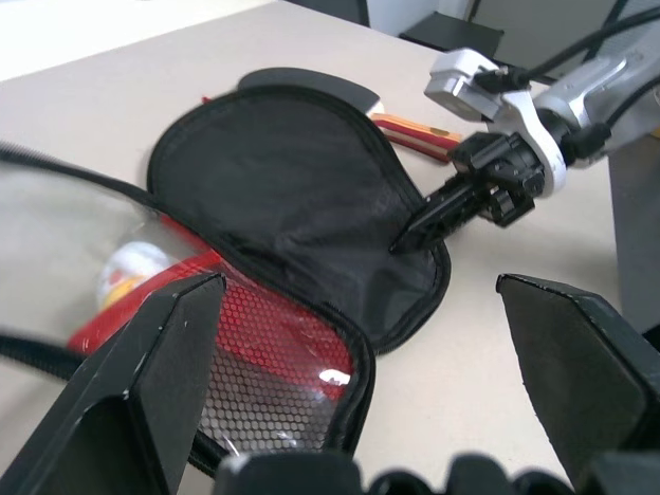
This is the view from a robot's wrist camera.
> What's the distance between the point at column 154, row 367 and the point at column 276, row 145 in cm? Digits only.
31.8
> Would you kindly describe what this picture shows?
A robot arm's black gripper reaches to the edge of the black flap of an open mesh and clear plastic pouch on a pale table, with another gripper's dark jaws in the foreground.
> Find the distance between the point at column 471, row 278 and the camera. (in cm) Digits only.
30.8
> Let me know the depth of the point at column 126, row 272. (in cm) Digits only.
22.1
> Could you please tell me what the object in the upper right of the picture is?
It is a silver and white robot arm with a black gripper.
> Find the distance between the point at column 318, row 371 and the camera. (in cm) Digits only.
22.2
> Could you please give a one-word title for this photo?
Robotics
